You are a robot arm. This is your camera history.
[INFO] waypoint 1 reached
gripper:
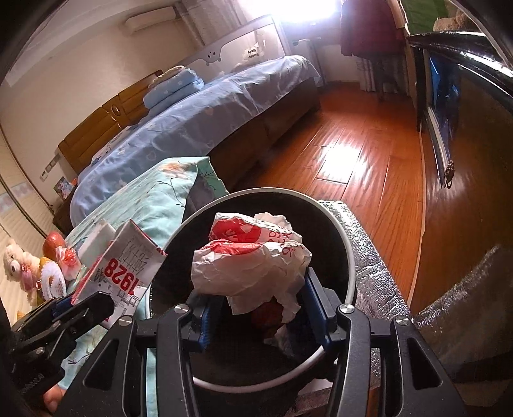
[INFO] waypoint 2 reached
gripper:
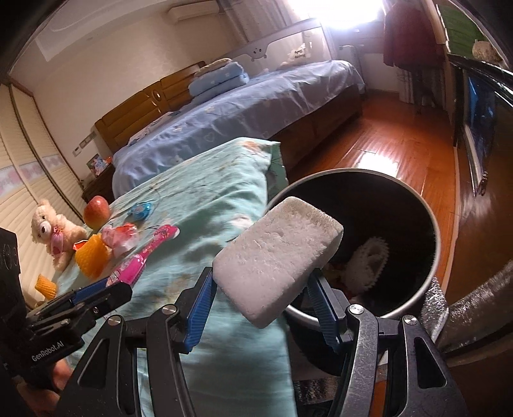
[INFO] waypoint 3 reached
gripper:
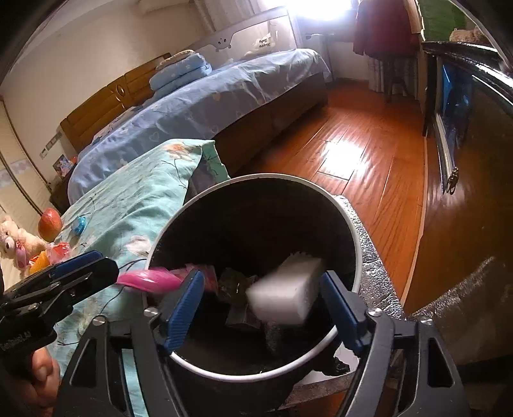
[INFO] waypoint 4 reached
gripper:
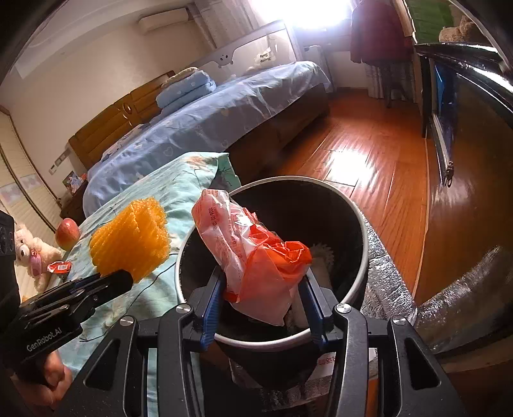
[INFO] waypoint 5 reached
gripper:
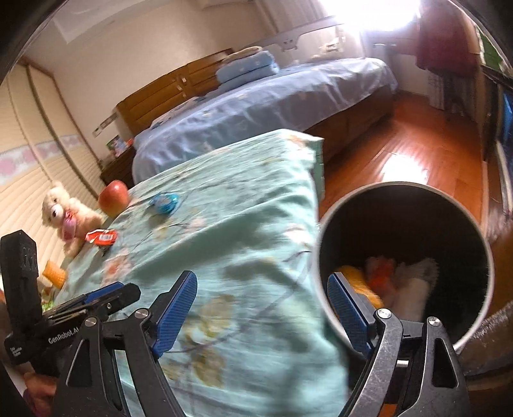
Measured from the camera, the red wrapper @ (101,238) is 29cm away.
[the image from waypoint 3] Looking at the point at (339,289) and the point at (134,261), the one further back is the point at (134,261).
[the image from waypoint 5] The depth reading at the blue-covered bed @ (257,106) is 61cm.
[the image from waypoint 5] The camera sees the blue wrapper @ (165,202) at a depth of 30cm.
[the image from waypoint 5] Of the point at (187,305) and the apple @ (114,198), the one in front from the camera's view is the point at (187,305).
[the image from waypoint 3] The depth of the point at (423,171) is 72cm.
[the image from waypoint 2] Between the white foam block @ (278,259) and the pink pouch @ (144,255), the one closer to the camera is the white foam block.
